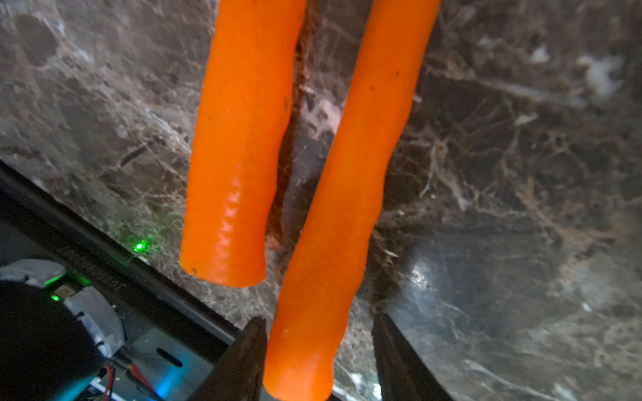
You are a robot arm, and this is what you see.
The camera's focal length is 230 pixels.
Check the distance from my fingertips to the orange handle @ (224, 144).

Distance is 7.8 centimetres.

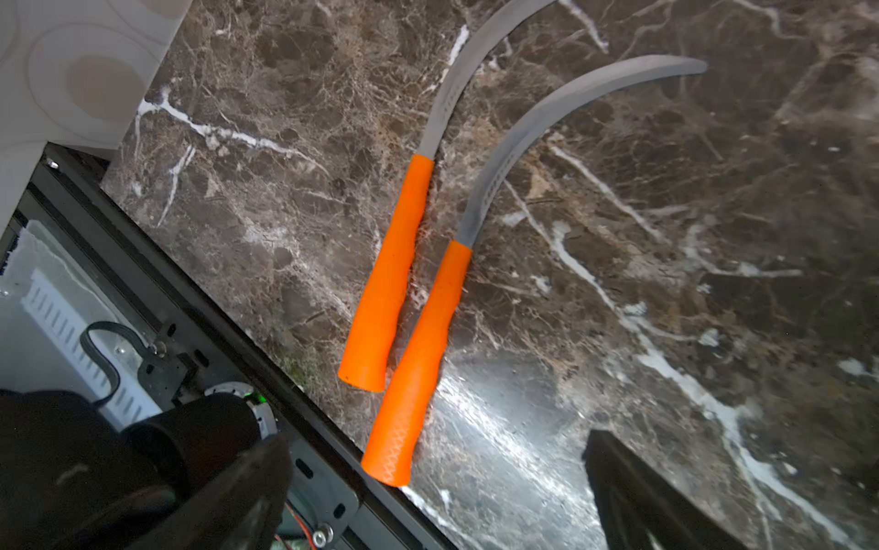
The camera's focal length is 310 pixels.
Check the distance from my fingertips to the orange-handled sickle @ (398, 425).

Distance is 10.1 centimetres.

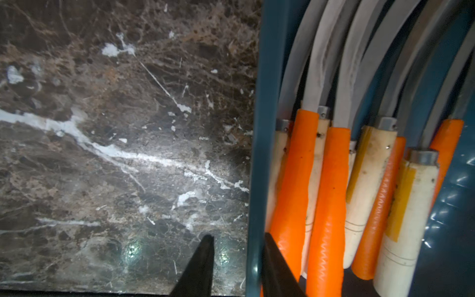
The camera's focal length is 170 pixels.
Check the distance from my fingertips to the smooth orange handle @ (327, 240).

Distance is 6.9 centimetres.

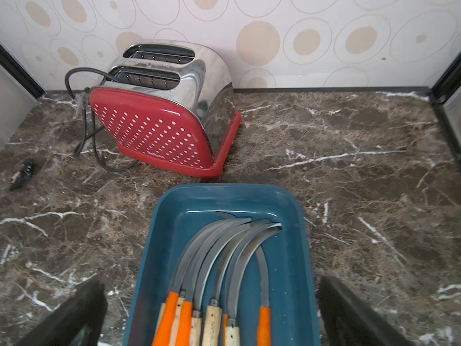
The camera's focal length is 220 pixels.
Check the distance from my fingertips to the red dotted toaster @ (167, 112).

Distance is 29.3 centimetres.

